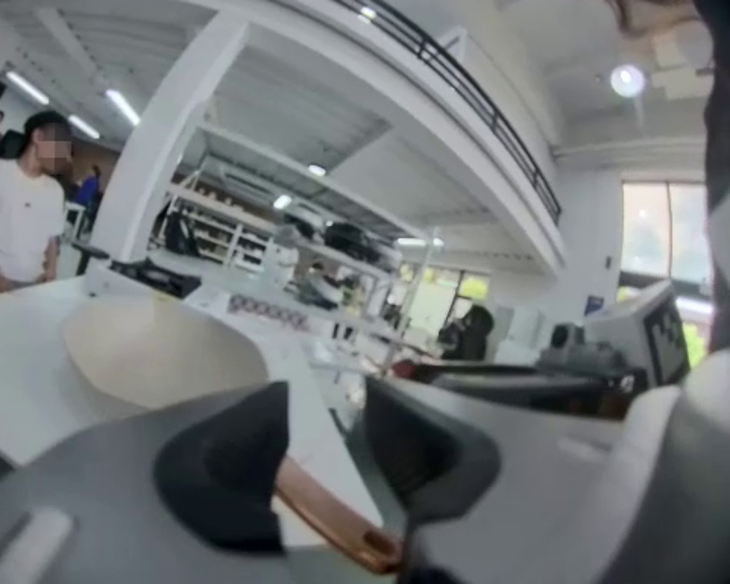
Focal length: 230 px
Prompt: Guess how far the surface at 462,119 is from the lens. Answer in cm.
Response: 159.2

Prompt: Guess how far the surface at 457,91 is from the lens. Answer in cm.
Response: 188.8

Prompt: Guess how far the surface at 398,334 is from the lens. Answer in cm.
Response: 183.7

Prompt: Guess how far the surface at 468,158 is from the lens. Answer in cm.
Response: 180.3

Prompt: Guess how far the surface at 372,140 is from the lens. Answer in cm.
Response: 200.7

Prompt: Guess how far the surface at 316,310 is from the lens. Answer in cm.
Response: 148.8

